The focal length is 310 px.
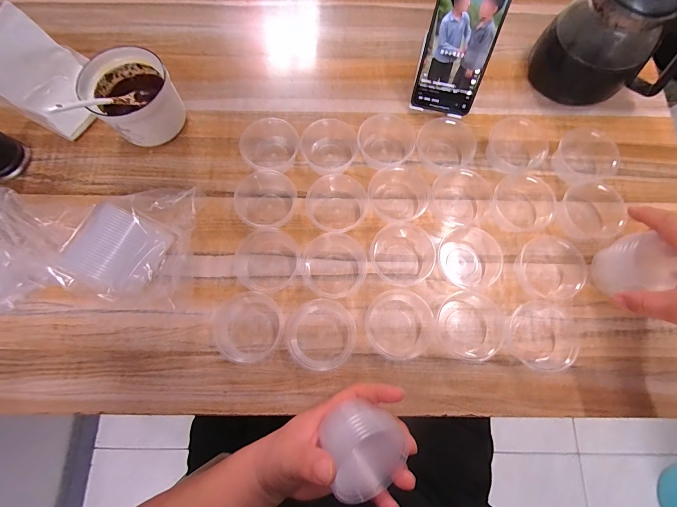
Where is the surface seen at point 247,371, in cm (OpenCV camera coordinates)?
(-9.6, 12.4, 33.0)

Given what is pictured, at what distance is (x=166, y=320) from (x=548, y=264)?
43.9 centimetres

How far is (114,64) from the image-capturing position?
0.37m

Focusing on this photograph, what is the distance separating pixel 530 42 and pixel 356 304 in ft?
1.51

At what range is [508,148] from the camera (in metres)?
0.40

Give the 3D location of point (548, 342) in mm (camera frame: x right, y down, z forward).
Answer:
(229, 98, 341)

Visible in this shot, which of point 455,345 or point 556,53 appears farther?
point 556,53

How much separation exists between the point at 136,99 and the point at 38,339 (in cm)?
29.5

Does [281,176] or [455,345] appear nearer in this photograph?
[455,345]

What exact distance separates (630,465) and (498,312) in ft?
3.54

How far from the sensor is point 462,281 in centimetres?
35.7

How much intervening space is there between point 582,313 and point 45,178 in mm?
654

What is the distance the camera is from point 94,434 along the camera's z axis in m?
0.93

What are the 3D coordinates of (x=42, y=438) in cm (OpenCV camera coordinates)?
(-76.9, 48.2, 81.1)

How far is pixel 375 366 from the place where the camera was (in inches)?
13.12

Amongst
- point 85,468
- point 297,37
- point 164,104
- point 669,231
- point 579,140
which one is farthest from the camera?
point 85,468

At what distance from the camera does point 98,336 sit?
34.0cm

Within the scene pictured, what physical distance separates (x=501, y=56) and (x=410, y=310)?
0.39m

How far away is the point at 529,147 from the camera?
0.40 m

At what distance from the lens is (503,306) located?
34.9 cm

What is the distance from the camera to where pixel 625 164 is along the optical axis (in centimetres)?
40.0

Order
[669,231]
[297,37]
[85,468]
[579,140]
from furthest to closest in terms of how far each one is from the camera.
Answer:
[85,468], [297,37], [579,140], [669,231]

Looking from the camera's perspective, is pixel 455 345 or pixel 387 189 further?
pixel 387 189
